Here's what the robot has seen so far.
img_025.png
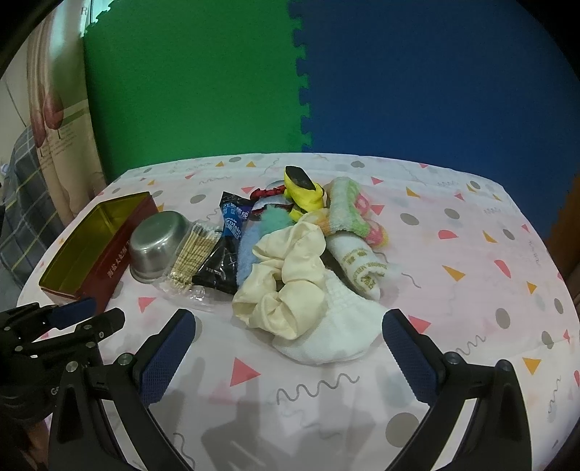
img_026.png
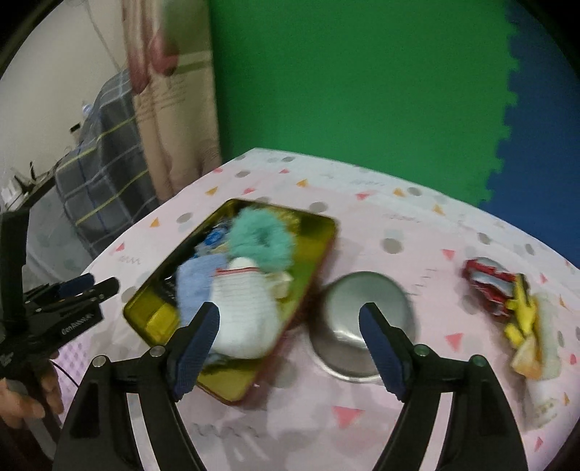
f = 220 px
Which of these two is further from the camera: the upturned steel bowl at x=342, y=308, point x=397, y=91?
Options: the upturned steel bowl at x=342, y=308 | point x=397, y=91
point x=397, y=91
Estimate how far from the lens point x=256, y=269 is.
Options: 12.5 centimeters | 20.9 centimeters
20.9 centimeters
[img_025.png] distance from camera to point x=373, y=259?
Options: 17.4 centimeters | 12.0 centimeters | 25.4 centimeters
17.4 centimeters
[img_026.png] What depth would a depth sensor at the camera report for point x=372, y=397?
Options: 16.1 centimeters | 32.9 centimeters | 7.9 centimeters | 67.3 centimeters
16.1 centimeters
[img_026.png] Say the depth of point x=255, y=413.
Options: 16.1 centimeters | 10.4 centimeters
16.1 centimeters
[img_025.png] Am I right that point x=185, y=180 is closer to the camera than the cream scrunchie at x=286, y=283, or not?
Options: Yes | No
No
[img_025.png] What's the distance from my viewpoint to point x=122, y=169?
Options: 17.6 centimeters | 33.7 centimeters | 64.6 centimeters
64.6 centimeters
